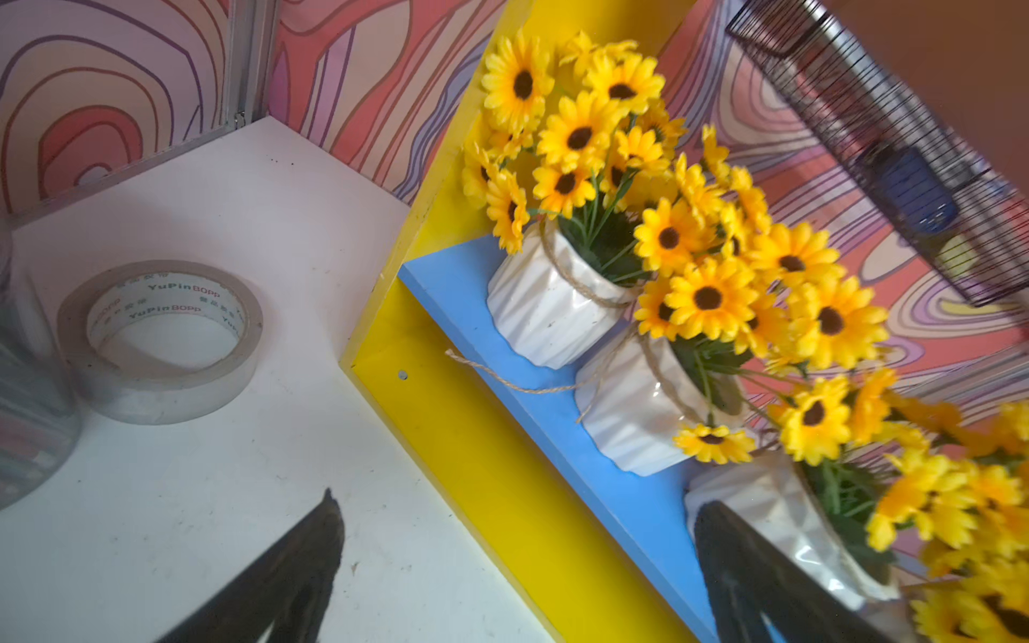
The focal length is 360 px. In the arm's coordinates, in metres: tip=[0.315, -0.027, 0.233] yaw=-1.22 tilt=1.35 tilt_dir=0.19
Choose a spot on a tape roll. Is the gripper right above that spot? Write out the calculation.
Tape roll: at (137, 291)
Spot straight below the gripper: (309, 641)
Error right in the picture ≈ -0.184 m
Error up in the picture ≈ 0.157 m
Picture right, in the arm's axes = (cos(yaw), sin(yaw)) = (cos(-1.22), sin(-1.22)) = (0.344, -0.939)
Picture up, in the arm's axes = (-sin(yaw), cos(yaw)) = (0.939, 0.344)
Move = error right × picture right + error up × picture up = -0.184 × (0.344, -0.939) + 0.157 × (0.939, 0.344) = (0.084, 0.227) m
New position = tip + move = (0.315, -0.027) + (0.084, 0.227) = (0.399, 0.200) m
Distance to move = √(0.084² + 0.227²) = 0.242 m
Lined up (within 0.02 m)? 0.242 ≥ 0.02, so no
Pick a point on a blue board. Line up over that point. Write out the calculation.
Blue board: at (638, 505)
Spot straight below the gripper: (309, 641)
Error right in the picture ≈ 0.150 m
Error up in the picture ≈ 0.061 m
Picture right, in the arm's axes = (cos(yaw), sin(yaw)) = (cos(-1.22), sin(-1.22)) = (0.344, -0.939)
Picture up, in the arm's axes = (-sin(yaw), cos(yaw)) = (0.939, 0.344)
Move = error right × picture right + error up × picture up = 0.150 × (0.344, -0.939) + 0.061 × (0.939, 0.344) = (0.109, -0.120) m
New position = tip + move = (0.315, -0.027) + (0.109, -0.120) = (0.424, -0.147) m
Distance to move = √(0.109² + (-0.120)²) = 0.162 m
Lined up before moving (within 0.02 m)? 0.162 ≥ 0.02, so no
